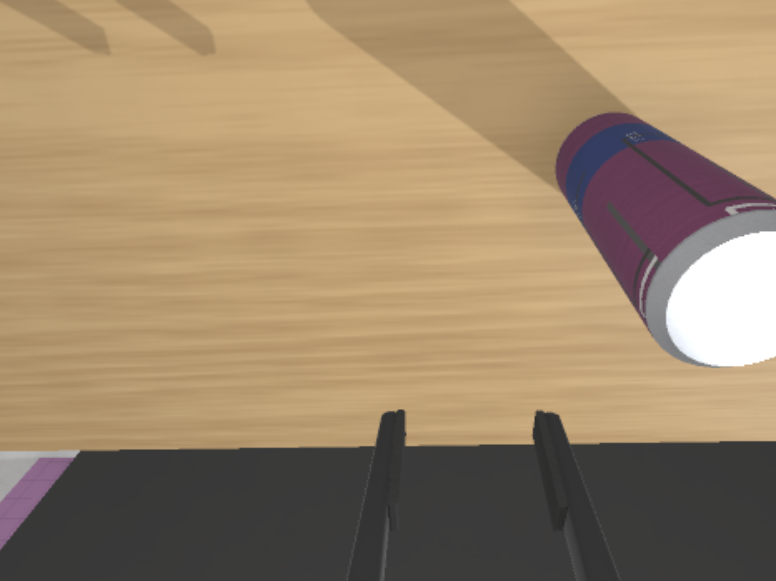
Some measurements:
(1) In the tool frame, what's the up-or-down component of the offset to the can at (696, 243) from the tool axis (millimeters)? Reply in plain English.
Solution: Target offset 55mm up.
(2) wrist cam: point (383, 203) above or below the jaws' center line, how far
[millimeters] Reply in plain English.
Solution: 13mm up in the wrist view.
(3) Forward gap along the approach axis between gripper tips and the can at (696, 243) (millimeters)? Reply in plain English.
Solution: Approximately 10mm.
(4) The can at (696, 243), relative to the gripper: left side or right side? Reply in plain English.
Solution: Right, no doubt.
